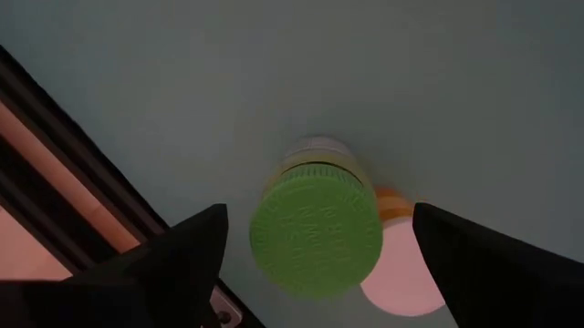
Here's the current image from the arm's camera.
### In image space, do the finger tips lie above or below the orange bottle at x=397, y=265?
above

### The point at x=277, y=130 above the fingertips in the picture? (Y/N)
Y

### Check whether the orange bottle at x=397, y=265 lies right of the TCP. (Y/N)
Y

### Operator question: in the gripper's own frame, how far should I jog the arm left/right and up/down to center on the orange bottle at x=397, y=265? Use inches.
1.5 in right, then 1.3 in down

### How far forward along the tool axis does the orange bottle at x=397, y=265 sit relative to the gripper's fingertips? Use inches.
0.6 in

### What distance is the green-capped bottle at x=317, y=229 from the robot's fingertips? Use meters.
0.011 m

